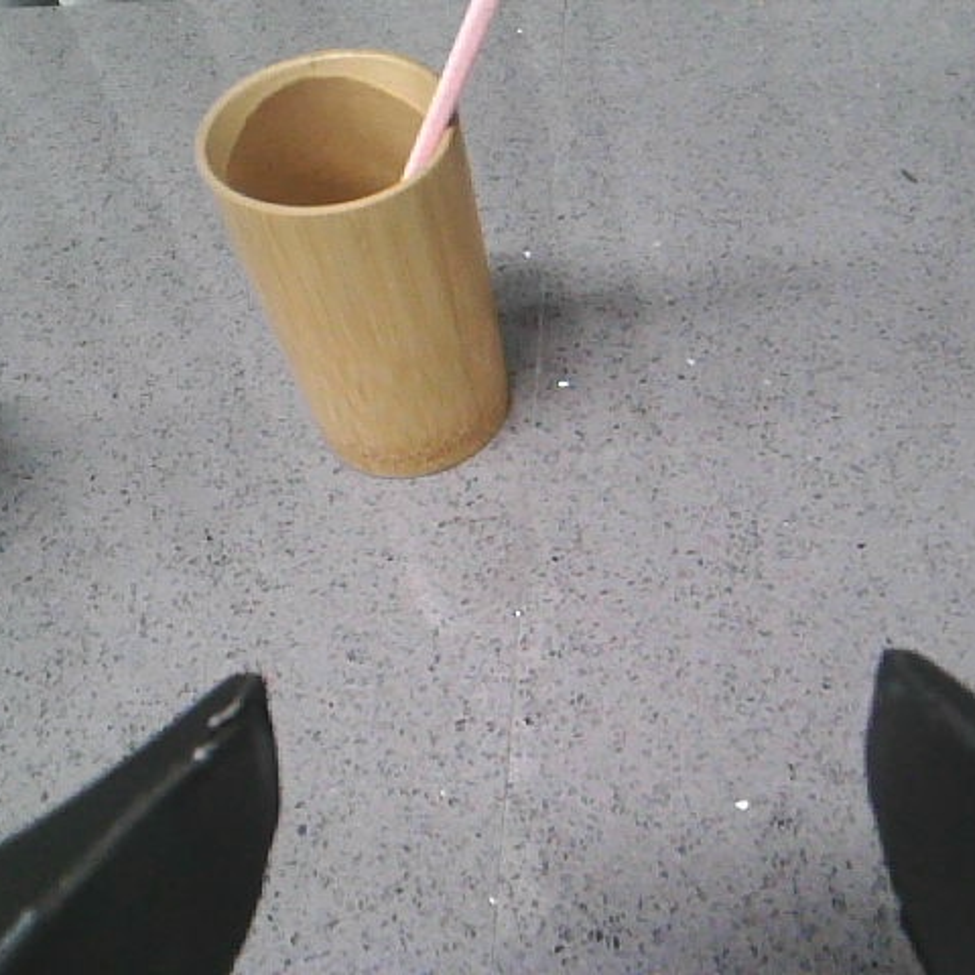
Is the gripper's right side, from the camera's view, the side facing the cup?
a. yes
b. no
b.

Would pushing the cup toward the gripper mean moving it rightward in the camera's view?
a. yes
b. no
a.

